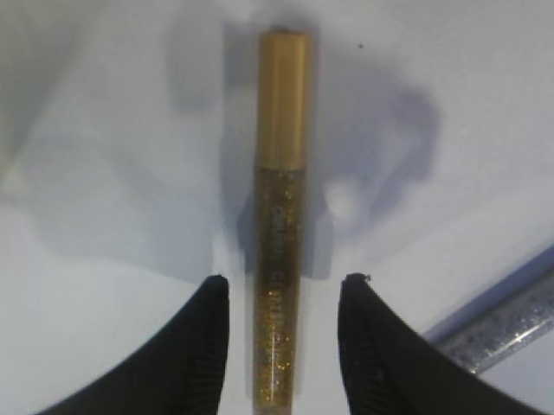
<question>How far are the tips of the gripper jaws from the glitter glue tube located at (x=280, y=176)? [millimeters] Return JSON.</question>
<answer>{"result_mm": 38}</answer>
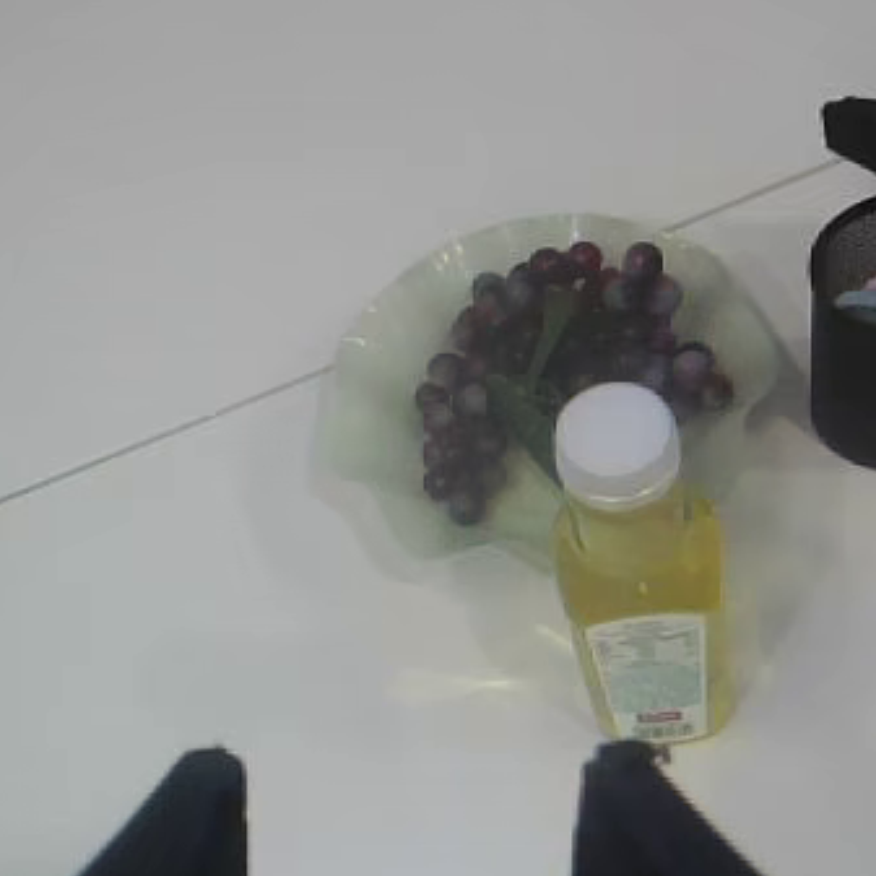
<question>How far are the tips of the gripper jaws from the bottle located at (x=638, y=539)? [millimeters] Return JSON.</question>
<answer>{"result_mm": 328}</answer>
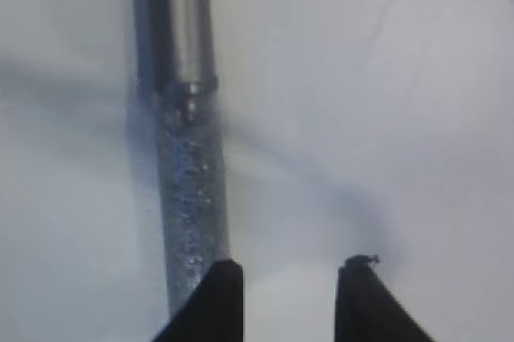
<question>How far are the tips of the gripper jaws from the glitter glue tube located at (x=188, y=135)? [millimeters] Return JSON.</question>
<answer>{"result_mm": 41}</answer>
